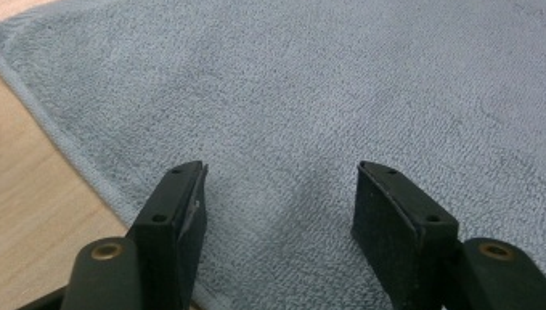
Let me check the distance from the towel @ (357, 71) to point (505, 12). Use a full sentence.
As the crow flies, the towel @ (357, 71) to point (505, 12) is 0.137 m.

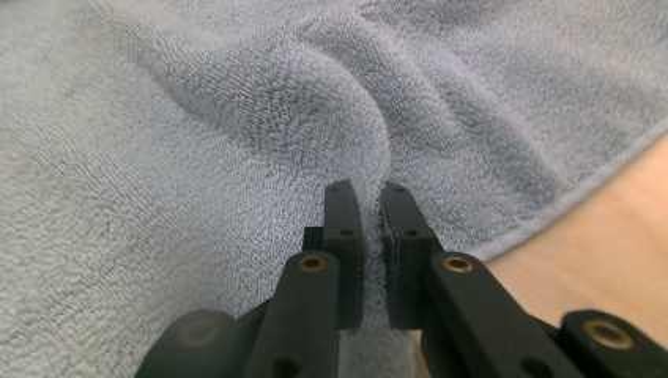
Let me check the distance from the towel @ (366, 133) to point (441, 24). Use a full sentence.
As the crow flies, the towel @ (366, 133) to point (441, 24) is 0.084 m.

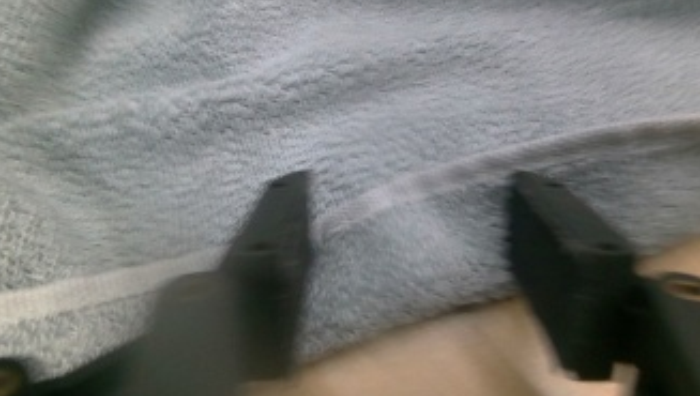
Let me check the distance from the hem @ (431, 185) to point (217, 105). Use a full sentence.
As the crow flies, the hem @ (431, 185) to point (217, 105) is 0.069 m.

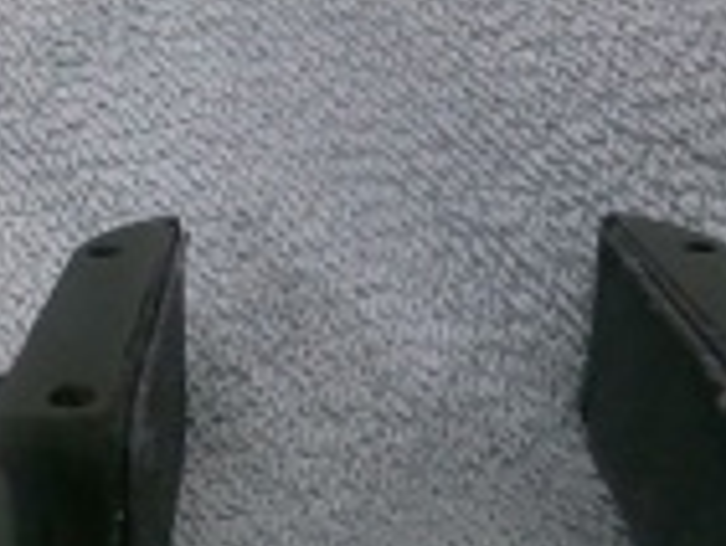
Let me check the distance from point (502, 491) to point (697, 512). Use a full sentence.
As the crow flies, point (502, 491) to point (697, 512) is 0.023 m.

